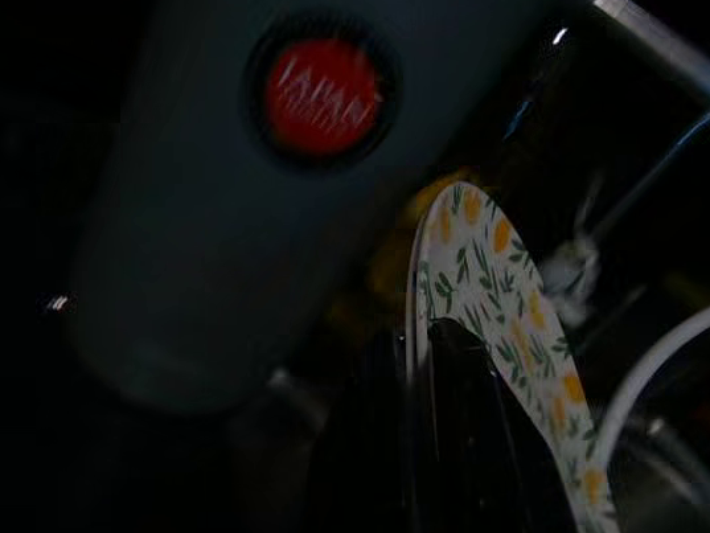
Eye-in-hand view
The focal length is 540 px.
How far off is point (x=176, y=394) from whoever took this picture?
The depth of point (x=176, y=394) is 23.1 cm.
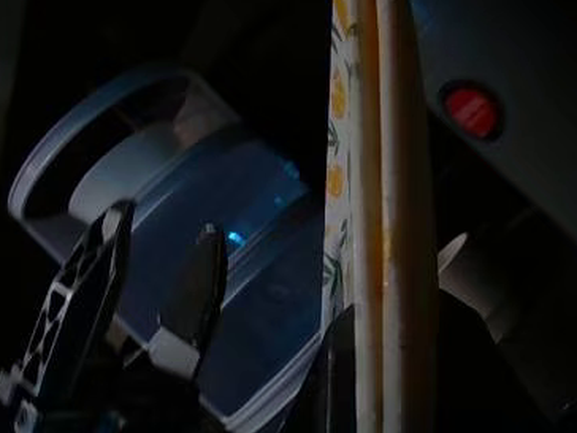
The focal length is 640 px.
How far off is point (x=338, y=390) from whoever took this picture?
The depth of point (x=338, y=390) is 6.8 cm.
